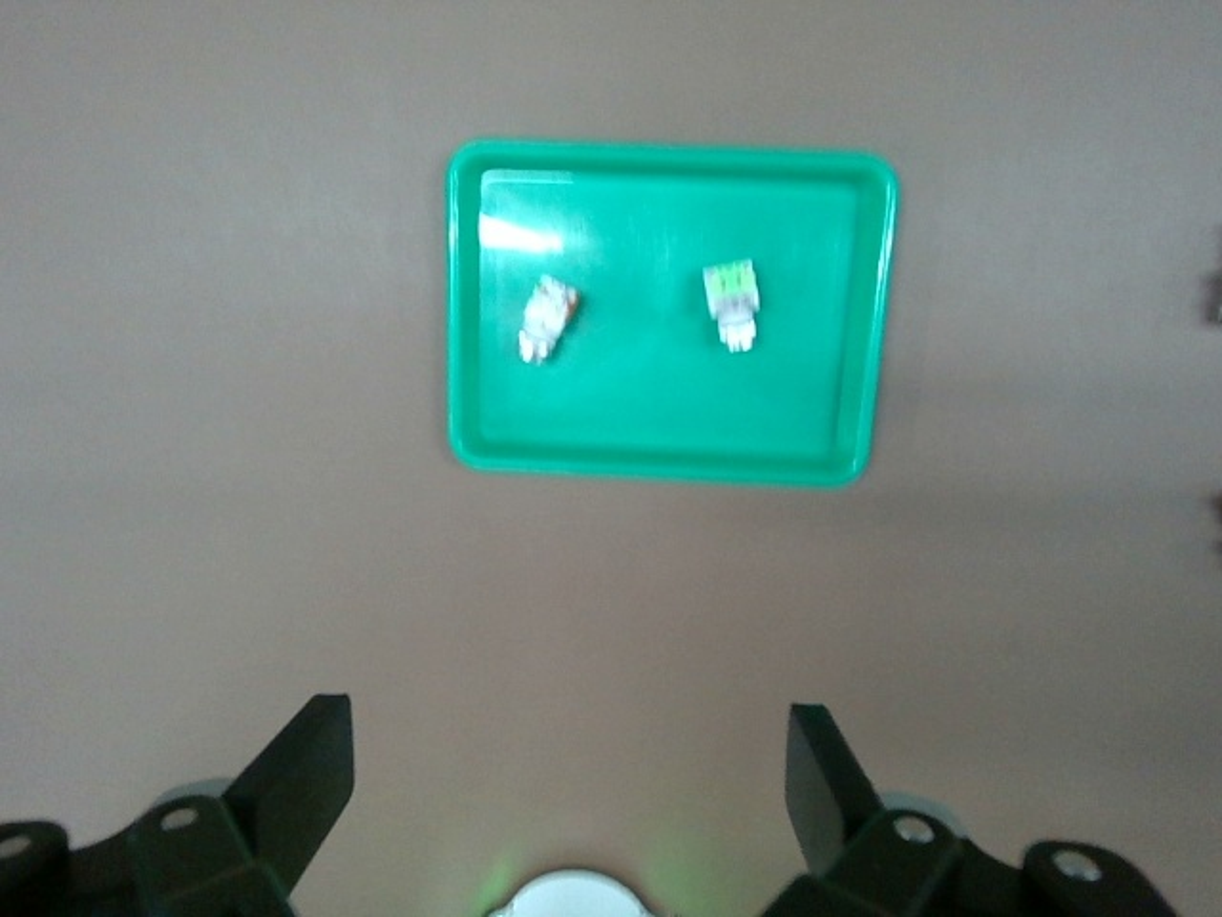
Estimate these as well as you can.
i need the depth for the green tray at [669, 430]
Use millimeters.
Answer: 615mm.
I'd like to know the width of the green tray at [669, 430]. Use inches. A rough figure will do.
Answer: Close to 13in.
